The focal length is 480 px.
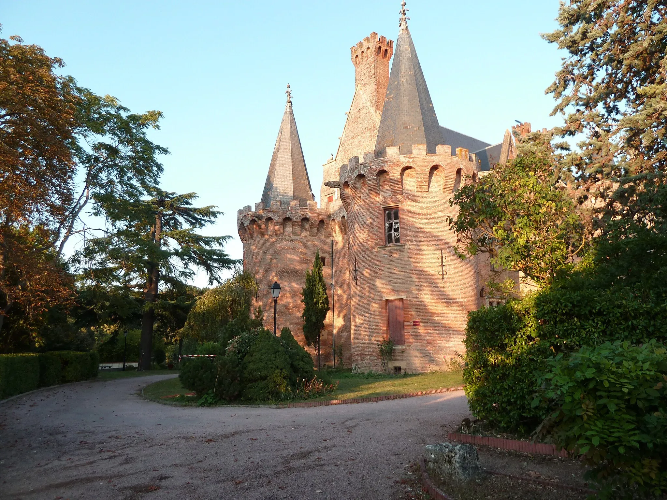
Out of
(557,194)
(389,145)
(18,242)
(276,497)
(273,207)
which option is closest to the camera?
(276,497)

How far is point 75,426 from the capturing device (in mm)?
10259

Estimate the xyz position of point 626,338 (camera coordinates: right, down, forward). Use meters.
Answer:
(3.68, 1.11, 6.03)

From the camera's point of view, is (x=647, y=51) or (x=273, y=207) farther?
(x=273, y=207)

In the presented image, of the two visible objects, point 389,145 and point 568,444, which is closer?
point 568,444

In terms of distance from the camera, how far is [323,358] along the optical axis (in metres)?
25.8

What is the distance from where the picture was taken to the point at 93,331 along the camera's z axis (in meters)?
42.9

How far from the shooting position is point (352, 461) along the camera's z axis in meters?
6.25

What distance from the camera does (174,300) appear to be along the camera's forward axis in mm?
33222

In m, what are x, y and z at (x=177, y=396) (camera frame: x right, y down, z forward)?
(-4.83, 4.54, 14.85)

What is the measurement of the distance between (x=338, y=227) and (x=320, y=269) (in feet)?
11.7

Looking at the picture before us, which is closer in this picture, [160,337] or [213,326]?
[213,326]

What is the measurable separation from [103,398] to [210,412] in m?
6.17

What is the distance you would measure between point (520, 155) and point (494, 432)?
706 centimetres

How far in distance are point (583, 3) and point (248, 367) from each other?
500 inches

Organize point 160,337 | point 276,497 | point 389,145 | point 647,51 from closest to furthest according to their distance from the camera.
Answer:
point 276,497 → point 647,51 → point 389,145 → point 160,337

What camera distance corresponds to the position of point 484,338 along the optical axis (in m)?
7.37

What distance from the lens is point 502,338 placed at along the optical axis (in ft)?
23.4

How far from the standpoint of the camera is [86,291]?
28.2 m

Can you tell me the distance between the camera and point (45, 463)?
6.97 metres

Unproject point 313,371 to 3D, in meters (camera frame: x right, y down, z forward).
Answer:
(-0.60, 3.60, 14.19)

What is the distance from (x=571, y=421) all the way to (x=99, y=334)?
59734mm

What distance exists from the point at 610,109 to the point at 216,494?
12833 mm
